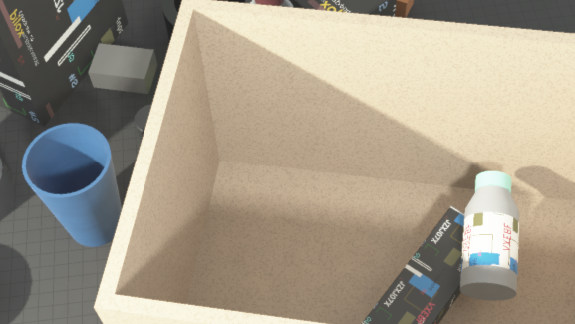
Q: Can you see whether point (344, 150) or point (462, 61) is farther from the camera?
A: point (344, 150)
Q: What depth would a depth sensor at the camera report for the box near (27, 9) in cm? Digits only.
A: 74.9
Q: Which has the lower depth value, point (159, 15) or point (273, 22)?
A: point (273, 22)
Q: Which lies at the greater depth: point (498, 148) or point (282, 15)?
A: point (498, 148)
